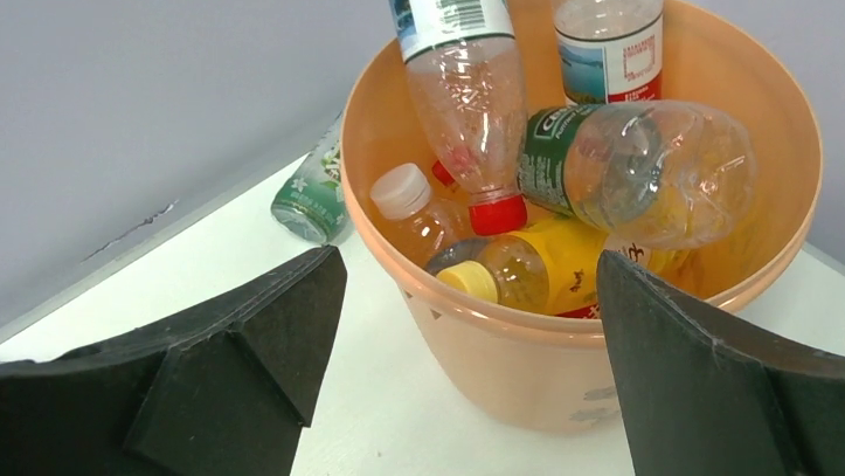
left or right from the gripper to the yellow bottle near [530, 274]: right
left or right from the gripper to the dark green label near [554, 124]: right
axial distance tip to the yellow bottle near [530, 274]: 5 cm
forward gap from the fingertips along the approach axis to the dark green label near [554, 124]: 12 cm
